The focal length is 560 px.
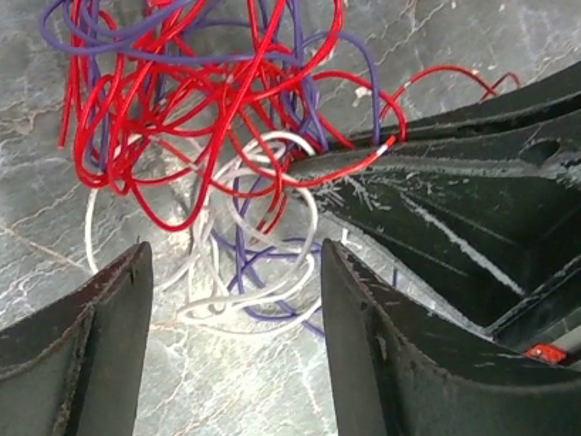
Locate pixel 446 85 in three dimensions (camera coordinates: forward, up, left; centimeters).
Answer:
(25.7, 6.0, -7.1)

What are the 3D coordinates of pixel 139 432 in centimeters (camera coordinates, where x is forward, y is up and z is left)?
(21.1, -8.1, 5.7)

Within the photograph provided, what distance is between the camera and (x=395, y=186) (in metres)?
0.167

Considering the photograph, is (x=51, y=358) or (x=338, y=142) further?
(x=338, y=142)

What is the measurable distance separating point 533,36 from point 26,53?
0.234 metres

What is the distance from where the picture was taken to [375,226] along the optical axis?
0.598ft

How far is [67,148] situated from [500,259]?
141 millimetres

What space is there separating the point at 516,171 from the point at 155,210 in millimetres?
121

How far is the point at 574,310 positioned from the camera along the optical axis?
0.471 ft

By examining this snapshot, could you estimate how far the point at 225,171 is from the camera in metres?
0.191

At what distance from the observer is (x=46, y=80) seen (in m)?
0.176

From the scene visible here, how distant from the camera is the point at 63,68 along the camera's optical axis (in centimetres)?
17.7

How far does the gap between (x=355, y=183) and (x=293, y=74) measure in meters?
0.038

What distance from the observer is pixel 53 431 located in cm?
6.9

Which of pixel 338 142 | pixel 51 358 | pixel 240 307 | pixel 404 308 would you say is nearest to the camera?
pixel 51 358

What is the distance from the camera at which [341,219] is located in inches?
7.24

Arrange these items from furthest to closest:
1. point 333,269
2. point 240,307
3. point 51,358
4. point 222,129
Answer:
1. point 240,307
2. point 222,129
3. point 333,269
4. point 51,358

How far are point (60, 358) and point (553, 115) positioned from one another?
0.132 m

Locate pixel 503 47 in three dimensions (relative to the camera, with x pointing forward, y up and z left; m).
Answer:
(0.270, 0.082, -0.102)

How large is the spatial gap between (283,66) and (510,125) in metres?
0.068

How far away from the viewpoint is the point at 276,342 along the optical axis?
0.769 ft

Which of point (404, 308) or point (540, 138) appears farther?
point (540, 138)

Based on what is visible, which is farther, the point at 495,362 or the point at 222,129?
the point at 222,129
